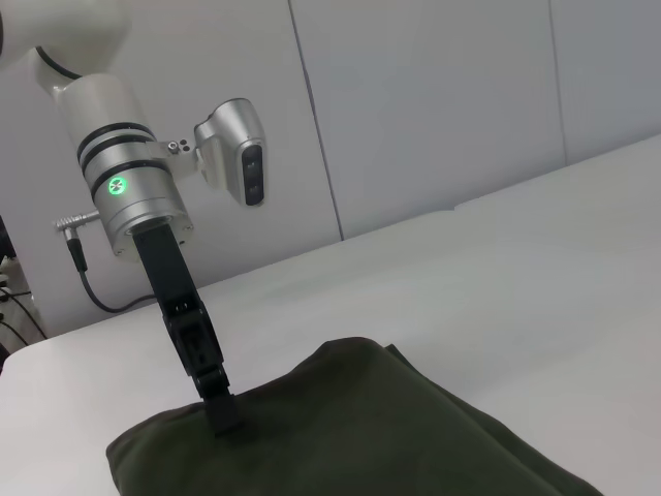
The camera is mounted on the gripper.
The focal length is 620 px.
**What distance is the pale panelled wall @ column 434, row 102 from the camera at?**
approx. 892 millimetres

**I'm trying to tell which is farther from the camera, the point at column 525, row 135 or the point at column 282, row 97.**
the point at column 525, row 135

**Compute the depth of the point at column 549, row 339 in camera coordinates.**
approx. 478 millimetres

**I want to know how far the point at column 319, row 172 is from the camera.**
approx. 859 millimetres

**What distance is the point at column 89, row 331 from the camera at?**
approx. 743 millimetres

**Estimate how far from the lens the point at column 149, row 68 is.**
approx. 761 millimetres

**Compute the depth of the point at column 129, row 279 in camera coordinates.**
approx. 810 millimetres

